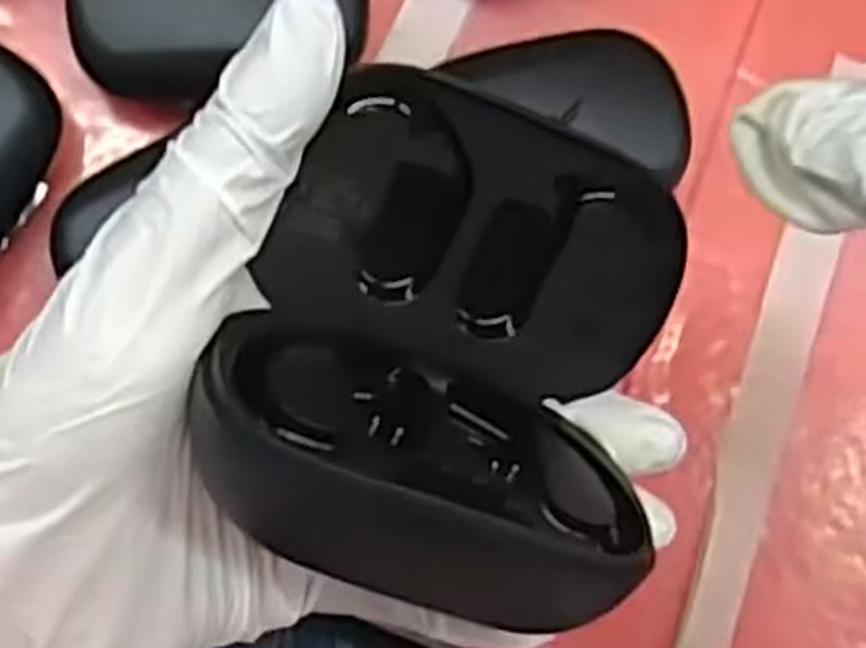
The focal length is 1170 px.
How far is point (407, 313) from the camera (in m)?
0.20
